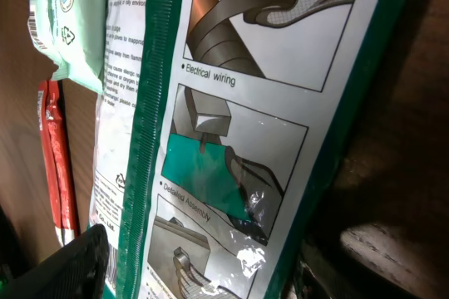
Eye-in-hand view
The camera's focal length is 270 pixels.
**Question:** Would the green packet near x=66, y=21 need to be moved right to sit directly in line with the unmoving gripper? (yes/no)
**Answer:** Yes.

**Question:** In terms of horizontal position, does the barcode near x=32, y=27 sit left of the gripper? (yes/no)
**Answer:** Yes.

